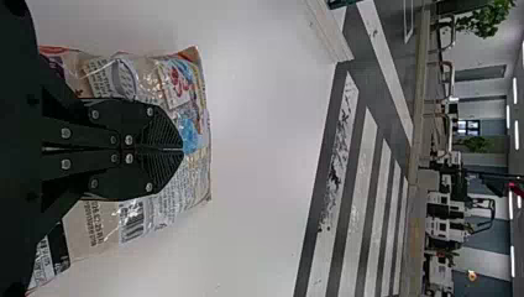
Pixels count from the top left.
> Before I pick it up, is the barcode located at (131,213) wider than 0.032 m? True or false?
False.
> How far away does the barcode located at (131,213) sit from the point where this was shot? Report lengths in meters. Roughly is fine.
0.20 m.
